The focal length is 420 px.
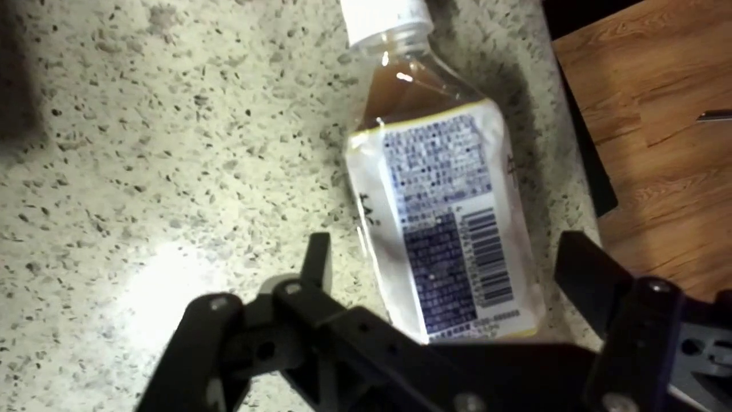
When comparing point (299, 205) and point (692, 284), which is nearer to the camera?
point (299, 205)

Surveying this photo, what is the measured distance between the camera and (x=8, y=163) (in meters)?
0.185

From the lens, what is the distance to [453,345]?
0.096m

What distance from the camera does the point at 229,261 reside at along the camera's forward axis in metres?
0.202

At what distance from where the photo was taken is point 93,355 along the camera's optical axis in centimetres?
20.0

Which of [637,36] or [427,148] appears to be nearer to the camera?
[427,148]

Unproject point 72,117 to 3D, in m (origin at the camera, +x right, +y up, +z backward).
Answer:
(-0.131, 0.040, -0.186)

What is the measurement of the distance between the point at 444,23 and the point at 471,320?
0.451 feet

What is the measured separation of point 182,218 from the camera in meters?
0.197

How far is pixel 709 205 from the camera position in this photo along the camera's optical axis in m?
1.375

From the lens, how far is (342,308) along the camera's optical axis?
0.103 metres

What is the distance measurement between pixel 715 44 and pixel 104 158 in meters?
1.700

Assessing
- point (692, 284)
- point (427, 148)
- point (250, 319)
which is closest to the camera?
point (250, 319)

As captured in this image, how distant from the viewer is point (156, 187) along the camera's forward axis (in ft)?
0.636

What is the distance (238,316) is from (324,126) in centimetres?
11.6

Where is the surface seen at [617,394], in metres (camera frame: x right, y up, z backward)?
(0.042, -0.032, -0.071)

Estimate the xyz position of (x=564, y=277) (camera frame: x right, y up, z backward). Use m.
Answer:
(0.073, -0.026, -0.156)

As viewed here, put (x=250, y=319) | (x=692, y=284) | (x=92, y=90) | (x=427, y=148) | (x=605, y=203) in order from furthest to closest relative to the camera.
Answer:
(x=692, y=284), (x=605, y=203), (x=92, y=90), (x=427, y=148), (x=250, y=319)

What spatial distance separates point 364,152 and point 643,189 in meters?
1.481

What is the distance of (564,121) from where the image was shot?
0.700 ft

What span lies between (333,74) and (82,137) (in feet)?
0.381

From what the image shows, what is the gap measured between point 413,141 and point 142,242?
0.453 feet

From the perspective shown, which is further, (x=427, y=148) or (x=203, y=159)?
(x=203, y=159)
